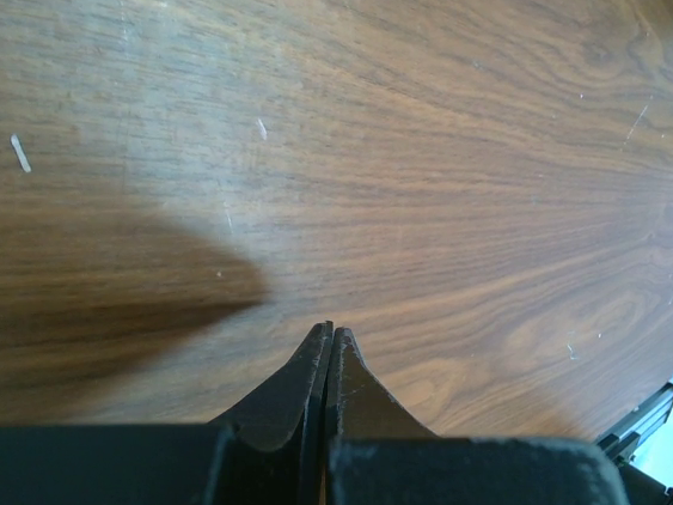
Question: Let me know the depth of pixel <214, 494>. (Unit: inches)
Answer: Estimated at 1.4 inches.

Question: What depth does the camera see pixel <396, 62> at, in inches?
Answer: I'd estimate 6.4 inches.

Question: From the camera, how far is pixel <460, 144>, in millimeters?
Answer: The camera is 198 millimeters from pixel <460, 144>.

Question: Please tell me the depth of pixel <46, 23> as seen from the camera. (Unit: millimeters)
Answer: 101 millimeters from the camera.

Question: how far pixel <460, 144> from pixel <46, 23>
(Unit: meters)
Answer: Around 0.150 meters, point to point.

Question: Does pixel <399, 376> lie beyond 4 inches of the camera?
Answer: yep

